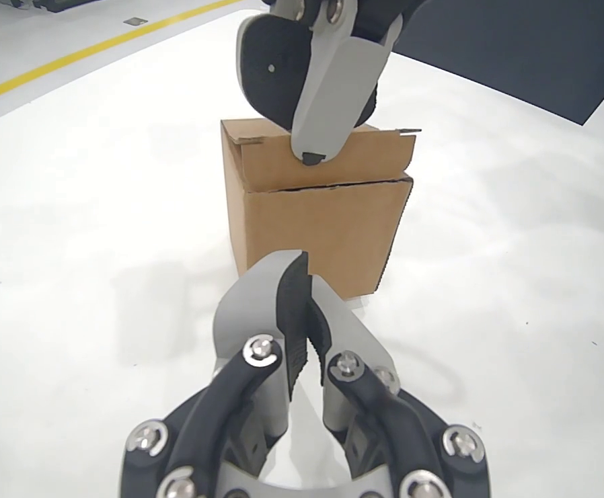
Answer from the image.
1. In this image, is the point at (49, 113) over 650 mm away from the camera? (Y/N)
N.
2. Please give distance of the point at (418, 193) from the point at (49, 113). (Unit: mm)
363 mm.
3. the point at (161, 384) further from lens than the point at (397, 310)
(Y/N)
N.
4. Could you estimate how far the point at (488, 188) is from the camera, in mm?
325 mm.
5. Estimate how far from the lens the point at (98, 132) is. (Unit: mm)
302 mm.
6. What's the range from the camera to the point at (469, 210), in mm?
299 mm.
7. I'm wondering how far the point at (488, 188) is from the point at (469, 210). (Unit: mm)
48 mm.
